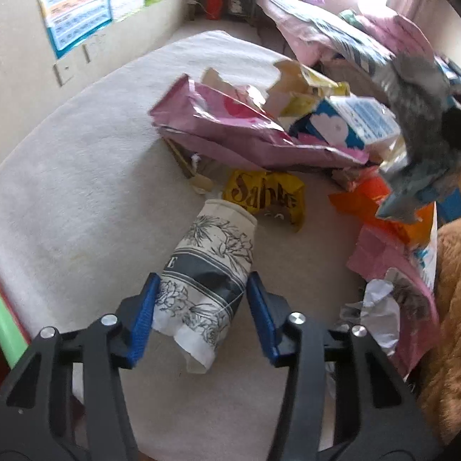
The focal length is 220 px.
Question: Does the crumpled paper cup have a width smaller than 0.09 m?
a: Yes
b: No
Answer: a

Question: If the robot picked up the crumpled paper cup, which way would it have to carry it in the image to reach the yellow wrapper, down or up?
a: down
b: up
Answer: b

Question: Vertically in the image, from the pink bag at [241, 131] to the crumpled paper cup: up or down?
a: down
b: up
Answer: a

